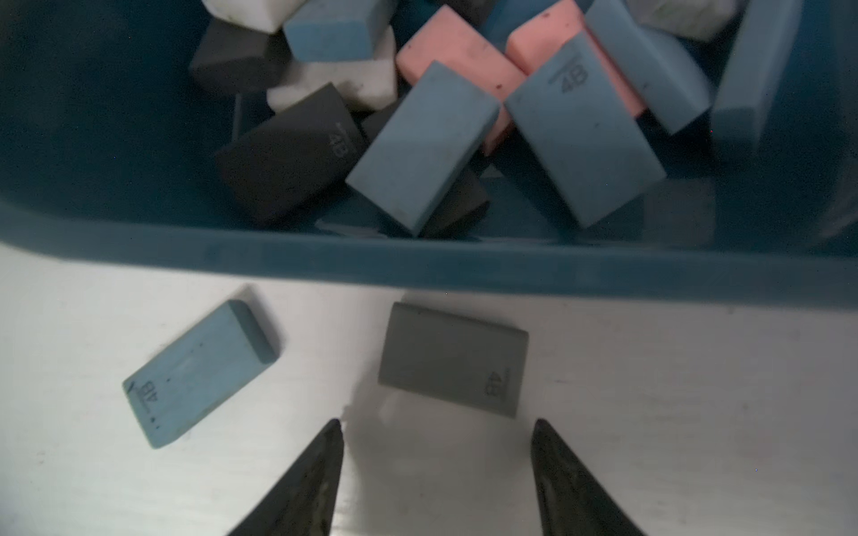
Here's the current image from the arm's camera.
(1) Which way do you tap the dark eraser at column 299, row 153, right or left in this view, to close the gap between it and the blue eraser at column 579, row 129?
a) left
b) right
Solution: b)
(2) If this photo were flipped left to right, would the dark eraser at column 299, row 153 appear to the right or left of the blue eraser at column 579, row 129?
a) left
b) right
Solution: b)
